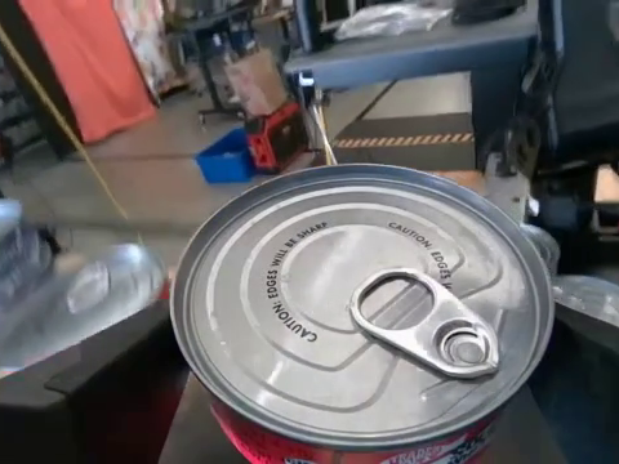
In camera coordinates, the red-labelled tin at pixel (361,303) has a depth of 9 centimeters.
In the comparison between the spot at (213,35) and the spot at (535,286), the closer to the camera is the spot at (535,286).
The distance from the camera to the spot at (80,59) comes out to 409 centimeters.
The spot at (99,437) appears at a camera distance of 7 centimeters.
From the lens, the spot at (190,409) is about 35 centimeters away.
